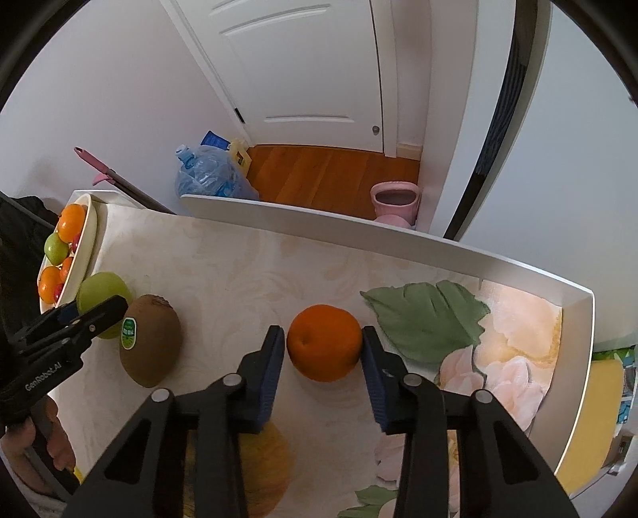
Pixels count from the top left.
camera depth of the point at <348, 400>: 11.4 cm
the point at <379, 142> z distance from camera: 103.6 cm
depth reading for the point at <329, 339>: 10.1 cm
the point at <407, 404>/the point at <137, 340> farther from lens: The point at <137, 340>
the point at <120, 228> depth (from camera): 20.8 cm
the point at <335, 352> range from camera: 10.0 cm
